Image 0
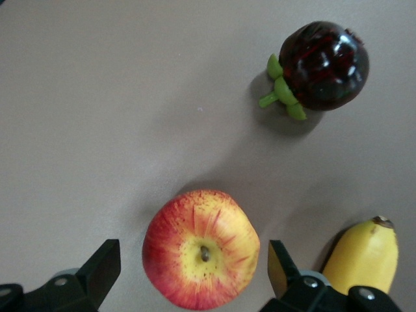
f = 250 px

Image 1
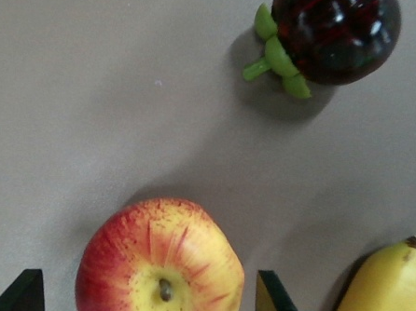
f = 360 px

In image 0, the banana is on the right.
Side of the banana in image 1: right.
